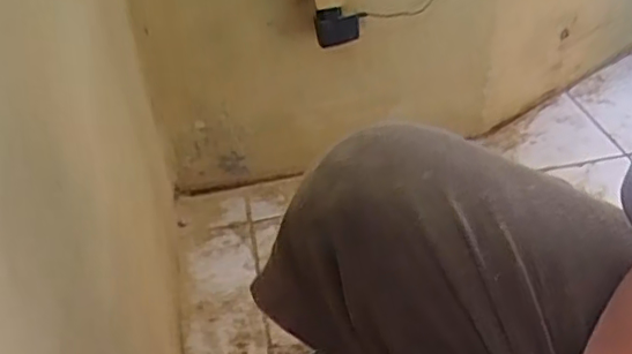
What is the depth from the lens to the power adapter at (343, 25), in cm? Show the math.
Edge pixels: (315, 14), (366, 14)
Real span across the line of sight ~ 6.9 cm
Span in pixels = 366 - 315 = 51 px
Focal length ~ 650 px
Distance from the camera = focal length * real span / span in pixels = 650 * 6.9 / 51 = 87.9 cm
